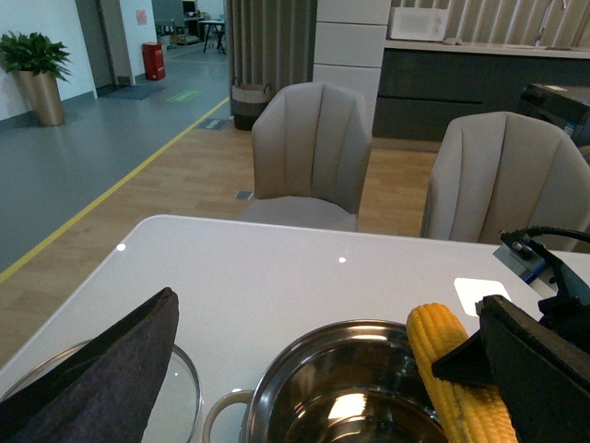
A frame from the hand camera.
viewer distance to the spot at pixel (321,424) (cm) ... 37
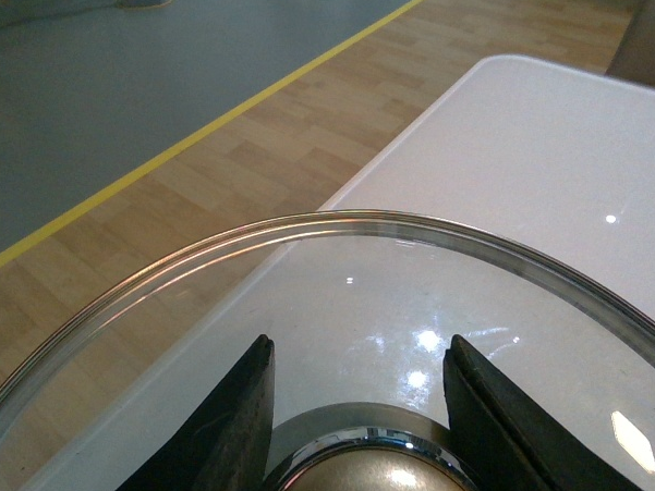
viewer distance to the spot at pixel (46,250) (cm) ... 133
